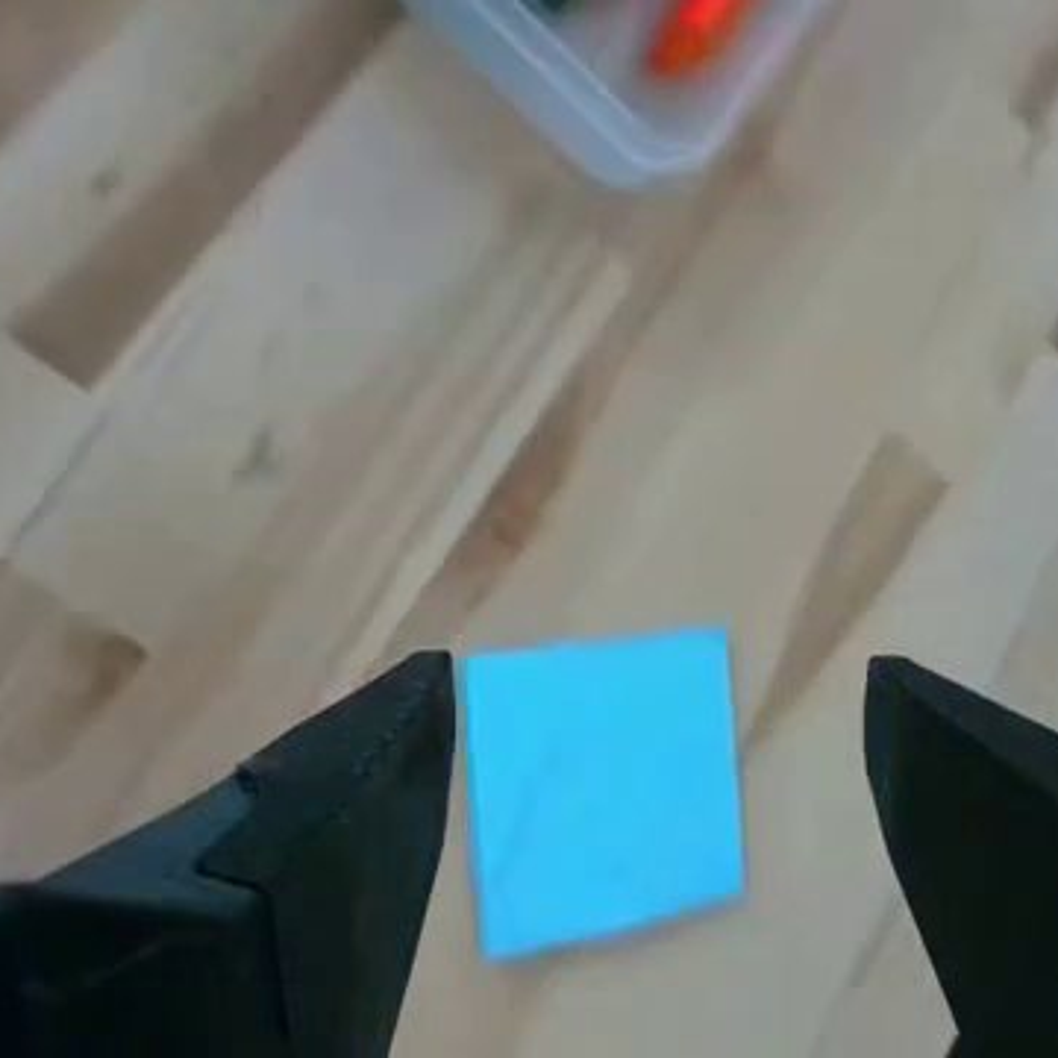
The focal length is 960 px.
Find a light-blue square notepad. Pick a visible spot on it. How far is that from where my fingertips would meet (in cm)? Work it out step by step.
Where the fingertips would meet: at (680, 704), depth ≈ 11.0 cm
Light-blue square notepad: at (601, 718), depth ≈ 25.5 cm
Forward = object depth − fingertip depth = 25.5 − 11.0 = 14.5 cm
Right of the fingertips ≈ -0.8 cm
Down from the fingertips ≈ 2.9 cm
Straight-line distance = √(forward² + right² + down²) = √(14.5² + (-0.8)² + 2.9²) = 14.8 cm
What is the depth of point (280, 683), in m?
0.22
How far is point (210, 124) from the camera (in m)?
0.22
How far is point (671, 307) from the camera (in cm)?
26.8
